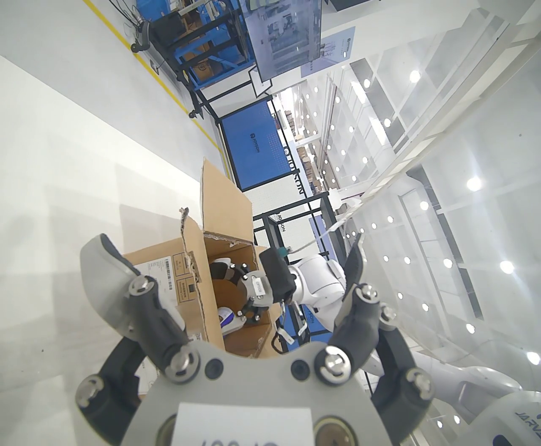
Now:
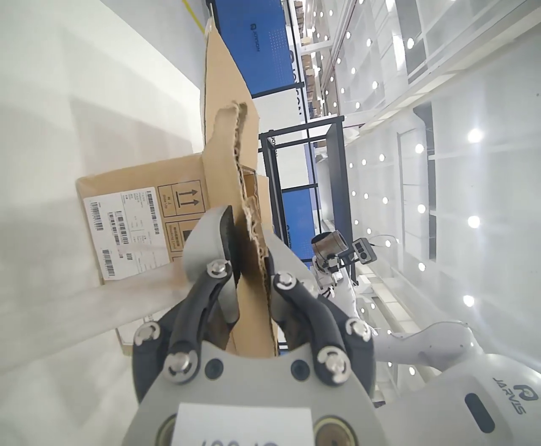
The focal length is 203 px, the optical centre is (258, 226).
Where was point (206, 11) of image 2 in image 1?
[216, 130]
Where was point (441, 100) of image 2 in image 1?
[431, 161]
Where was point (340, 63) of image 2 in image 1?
[331, 148]
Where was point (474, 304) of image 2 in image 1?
[539, 360]
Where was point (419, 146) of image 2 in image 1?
[423, 203]
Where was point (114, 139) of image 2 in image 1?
[144, 229]
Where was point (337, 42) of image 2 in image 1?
[324, 133]
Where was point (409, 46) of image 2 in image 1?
[387, 125]
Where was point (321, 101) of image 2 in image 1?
[320, 180]
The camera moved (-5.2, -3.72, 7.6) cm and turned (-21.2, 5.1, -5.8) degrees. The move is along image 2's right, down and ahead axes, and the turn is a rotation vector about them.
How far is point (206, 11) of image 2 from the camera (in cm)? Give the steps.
Same point in image 1: (216, 130)
Lens distortion: too large to triangulate
Depth by eye ≈ 262.9 cm
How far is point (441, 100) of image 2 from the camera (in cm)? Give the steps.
Same point in image 1: (431, 161)
Lens distortion: too large to triangulate
Depth by eye ≈ 352.4 cm
